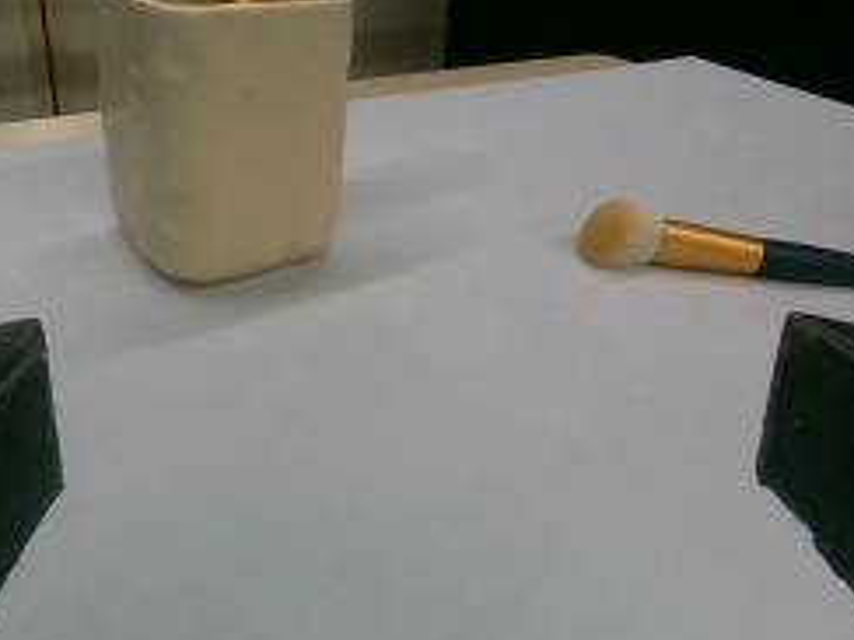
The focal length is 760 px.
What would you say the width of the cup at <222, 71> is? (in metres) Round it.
0.09 metres.

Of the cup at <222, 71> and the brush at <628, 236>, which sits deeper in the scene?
The brush.

